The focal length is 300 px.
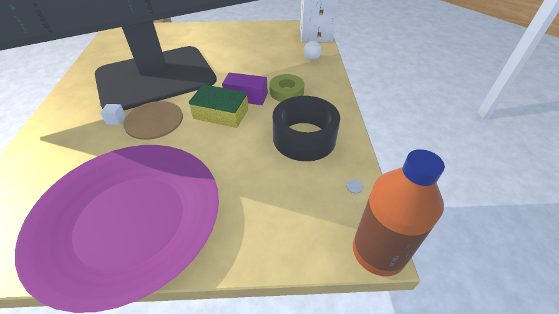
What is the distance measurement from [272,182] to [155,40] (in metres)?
0.378

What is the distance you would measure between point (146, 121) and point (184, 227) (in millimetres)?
235

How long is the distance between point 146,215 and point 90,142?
0.196 m

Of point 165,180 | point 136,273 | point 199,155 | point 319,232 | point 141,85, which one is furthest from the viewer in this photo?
point 141,85

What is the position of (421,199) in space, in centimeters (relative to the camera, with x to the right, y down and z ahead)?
(12.2, 3.6, 26.1)

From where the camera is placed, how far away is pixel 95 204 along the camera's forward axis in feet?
1.354

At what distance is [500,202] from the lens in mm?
1431

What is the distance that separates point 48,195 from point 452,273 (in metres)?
1.333

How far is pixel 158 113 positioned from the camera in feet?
1.787

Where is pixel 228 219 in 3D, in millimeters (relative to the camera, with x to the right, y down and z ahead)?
(-68, 83, 401)

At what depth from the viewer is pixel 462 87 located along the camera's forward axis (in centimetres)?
206.5

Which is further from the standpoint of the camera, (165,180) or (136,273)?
(165,180)

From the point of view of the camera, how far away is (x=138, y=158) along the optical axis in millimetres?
455

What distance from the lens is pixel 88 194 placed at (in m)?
0.420

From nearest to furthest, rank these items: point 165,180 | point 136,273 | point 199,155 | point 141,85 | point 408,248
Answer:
point 408,248
point 136,273
point 165,180
point 199,155
point 141,85

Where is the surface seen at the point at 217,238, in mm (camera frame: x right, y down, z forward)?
(-78, 103, 382)

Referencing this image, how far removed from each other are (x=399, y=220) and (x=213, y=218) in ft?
0.708

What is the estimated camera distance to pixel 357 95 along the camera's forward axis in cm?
200.5

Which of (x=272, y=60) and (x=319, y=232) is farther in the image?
(x=272, y=60)

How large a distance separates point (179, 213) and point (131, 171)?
0.111 metres

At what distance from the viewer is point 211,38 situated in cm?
75.0

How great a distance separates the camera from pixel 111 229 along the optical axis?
0.387 metres
